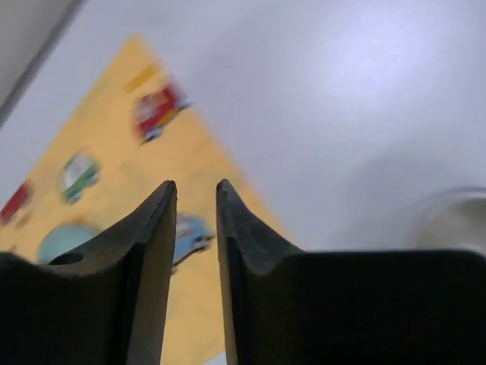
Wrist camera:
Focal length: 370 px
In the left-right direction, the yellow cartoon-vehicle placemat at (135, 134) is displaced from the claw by 83 mm left.
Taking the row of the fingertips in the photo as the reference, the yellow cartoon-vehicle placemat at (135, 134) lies above it.
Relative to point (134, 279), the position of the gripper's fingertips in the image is higher.
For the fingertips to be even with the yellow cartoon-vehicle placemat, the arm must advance 214 mm.
